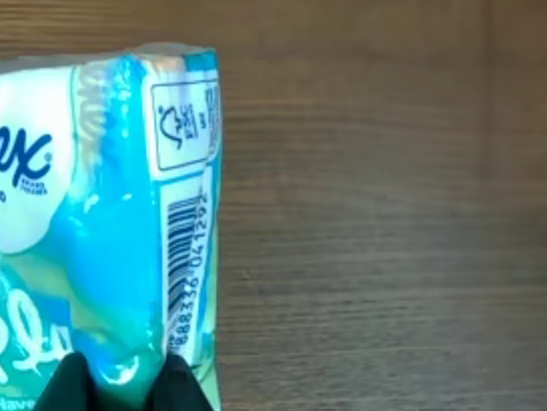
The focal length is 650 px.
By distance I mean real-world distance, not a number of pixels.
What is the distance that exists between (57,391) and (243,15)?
151 millimetres

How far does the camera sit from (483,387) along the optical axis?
241mm

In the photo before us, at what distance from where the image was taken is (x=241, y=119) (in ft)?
0.67

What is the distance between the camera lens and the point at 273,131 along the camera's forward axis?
0.683 feet

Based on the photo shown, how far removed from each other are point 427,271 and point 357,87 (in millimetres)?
65

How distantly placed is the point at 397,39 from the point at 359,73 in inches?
0.71

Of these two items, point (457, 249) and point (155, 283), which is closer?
point (155, 283)

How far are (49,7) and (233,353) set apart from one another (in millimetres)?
119

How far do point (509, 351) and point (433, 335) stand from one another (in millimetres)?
29

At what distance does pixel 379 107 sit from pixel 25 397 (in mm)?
160

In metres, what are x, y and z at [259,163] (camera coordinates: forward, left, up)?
(0.207, 0.005, 0.013)

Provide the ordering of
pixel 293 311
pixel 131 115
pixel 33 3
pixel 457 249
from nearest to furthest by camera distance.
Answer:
pixel 131 115, pixel 33 3, pixel 293 311, pixel 457 249

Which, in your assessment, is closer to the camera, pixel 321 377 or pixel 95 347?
pixel 95 347

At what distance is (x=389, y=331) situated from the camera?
0.23 m

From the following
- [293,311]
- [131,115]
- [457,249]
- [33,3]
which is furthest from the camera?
[457,249]

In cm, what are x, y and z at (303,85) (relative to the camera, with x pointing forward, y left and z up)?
(21.2, -0.9, 3.8)

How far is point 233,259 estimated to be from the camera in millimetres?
204

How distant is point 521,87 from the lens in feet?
0.80

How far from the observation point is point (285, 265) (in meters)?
0.21

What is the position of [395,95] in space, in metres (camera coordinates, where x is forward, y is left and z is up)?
(0.224, -0.039, 0.036)

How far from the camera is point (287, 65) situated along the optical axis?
8.24 inches

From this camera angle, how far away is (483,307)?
0.24 metres
